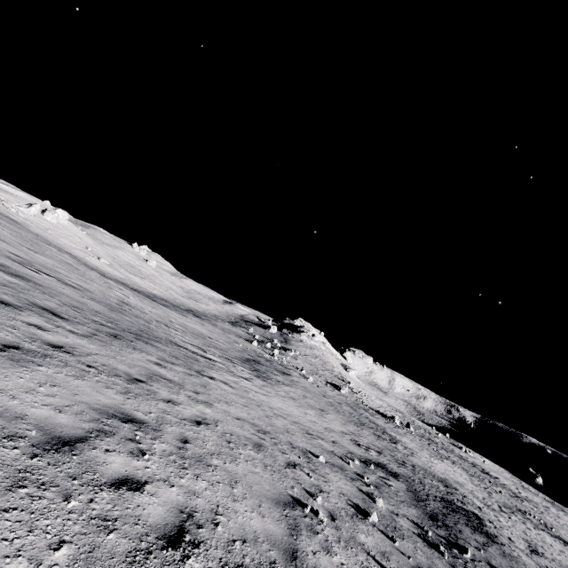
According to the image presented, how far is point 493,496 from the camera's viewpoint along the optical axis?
30062 mm

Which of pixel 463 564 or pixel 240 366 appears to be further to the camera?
pixel 240 366

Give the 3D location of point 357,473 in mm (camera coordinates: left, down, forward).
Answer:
(-3110, 8048, 12062)

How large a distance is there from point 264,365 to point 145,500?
3078 cm

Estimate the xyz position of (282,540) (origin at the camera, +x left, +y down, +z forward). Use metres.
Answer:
(0.02, 4.57, 5.07)

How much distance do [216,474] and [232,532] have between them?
149 cm

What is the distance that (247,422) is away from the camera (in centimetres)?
1048

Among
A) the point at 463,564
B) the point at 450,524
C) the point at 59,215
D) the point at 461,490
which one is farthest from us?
the point at 59,215

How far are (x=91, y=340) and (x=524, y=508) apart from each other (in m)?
48.7

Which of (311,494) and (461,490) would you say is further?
(461,490)

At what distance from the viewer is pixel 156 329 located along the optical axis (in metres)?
18.0

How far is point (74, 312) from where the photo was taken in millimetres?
10836

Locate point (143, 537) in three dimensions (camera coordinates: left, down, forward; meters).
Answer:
(1.74, 3.13, 3.51)

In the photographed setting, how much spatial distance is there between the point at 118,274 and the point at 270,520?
6139cm

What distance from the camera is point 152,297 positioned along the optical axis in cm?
4906

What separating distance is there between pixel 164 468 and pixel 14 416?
245 cm

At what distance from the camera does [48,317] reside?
8805 mm

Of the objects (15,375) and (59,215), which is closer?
(15,375)

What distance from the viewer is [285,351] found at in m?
76.8

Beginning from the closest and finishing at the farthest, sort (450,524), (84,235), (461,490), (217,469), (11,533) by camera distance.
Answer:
1. (11,533)
2. (217,469)
3. (450,524)
4. (461,490)
5. (84,235)

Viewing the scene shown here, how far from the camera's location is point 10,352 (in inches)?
223

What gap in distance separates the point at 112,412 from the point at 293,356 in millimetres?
71277

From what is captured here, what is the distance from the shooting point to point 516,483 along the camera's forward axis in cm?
5809
